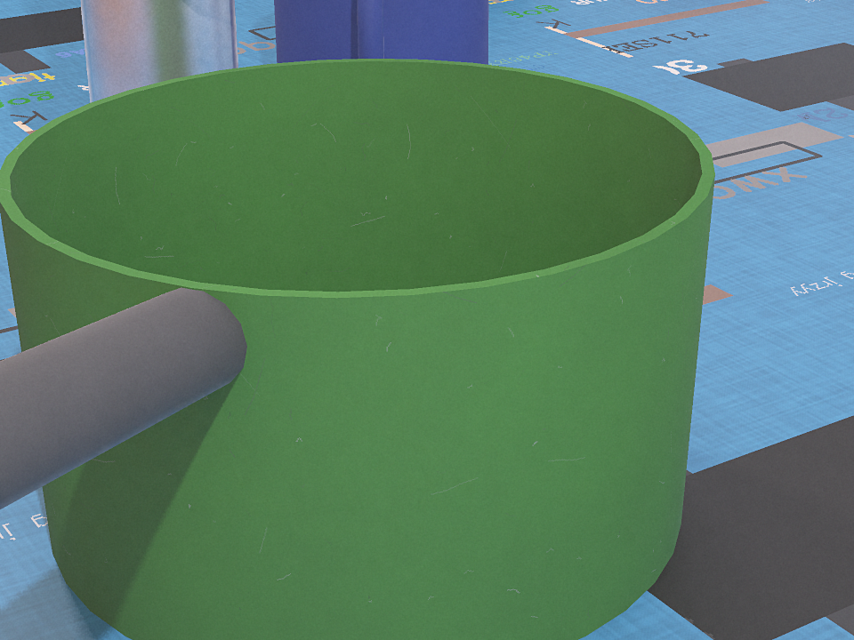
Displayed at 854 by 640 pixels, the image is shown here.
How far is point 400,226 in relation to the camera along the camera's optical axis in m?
0.492

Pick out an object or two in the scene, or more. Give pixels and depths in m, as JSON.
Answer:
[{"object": "pot", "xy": [358, 400], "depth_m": 0.331}]

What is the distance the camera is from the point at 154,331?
11.87 inches

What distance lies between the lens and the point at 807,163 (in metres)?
0.676

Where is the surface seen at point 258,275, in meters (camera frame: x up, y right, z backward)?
(0.013, -0.050, -0.490)

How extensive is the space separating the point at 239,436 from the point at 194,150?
149mm

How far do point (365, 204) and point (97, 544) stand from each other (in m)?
0.153

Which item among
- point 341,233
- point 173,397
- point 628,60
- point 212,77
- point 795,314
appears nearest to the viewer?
point 173,397

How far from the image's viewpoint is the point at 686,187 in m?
0.411

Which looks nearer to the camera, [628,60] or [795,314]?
[795,314]

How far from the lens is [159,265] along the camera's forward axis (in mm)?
469

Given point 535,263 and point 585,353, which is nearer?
point 585,353

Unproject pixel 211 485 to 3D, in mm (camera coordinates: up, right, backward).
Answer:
(-35, -45, -346)

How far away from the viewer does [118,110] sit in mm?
443

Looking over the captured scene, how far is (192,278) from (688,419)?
15.7 cm

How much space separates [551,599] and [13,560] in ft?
0.450

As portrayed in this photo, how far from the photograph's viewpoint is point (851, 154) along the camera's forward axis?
68.5cm

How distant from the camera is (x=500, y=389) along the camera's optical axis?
33.7 centimetres
